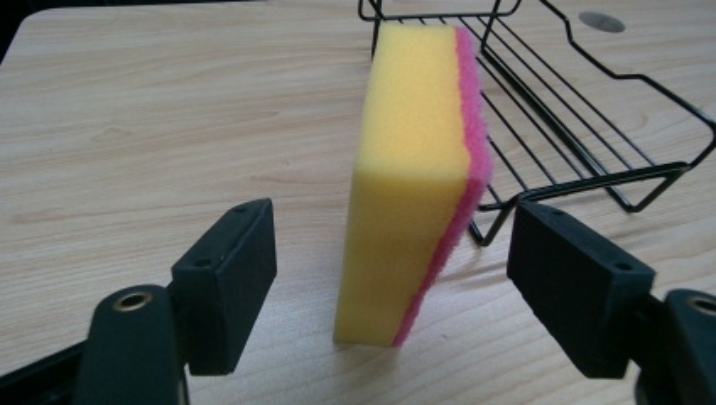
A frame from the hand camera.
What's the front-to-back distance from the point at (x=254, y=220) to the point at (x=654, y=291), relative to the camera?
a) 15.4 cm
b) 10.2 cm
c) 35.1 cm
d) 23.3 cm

b

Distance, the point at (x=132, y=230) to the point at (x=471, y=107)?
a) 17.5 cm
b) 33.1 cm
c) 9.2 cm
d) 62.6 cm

a

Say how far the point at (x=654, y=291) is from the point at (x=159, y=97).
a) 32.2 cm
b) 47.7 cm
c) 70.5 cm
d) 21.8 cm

a

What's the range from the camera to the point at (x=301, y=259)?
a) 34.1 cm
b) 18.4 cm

b

